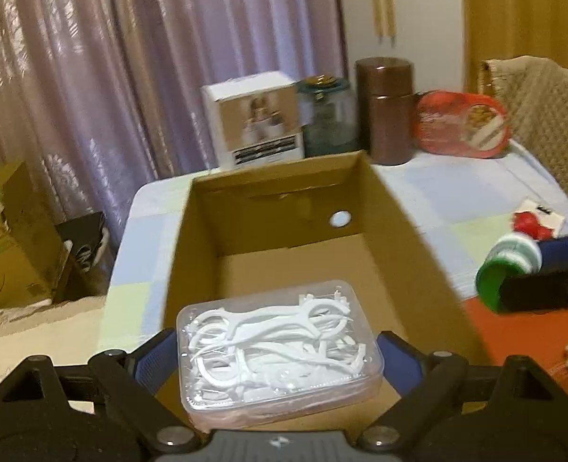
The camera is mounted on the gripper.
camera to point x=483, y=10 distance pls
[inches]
23.0in
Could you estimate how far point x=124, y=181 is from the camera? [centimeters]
153.3cm
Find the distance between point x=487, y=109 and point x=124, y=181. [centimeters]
149.1cm
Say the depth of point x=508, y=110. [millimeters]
673mm
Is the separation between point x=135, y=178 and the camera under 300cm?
yes
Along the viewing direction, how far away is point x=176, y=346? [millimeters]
129mm
